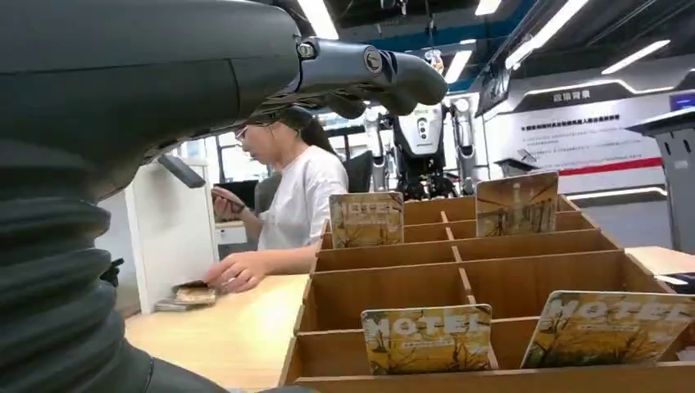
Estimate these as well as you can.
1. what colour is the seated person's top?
White
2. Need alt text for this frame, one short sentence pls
A dark robot hand reaches over a wooden divided tray of printed cards while a person sits at the table behind it.
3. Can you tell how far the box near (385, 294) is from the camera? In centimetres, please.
21.9 cm
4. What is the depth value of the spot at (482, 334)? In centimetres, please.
14.0 cm
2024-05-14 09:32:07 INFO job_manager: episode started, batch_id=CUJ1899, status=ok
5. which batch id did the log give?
CUJ1899
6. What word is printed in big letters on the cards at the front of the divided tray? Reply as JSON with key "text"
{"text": "MOTEL"}
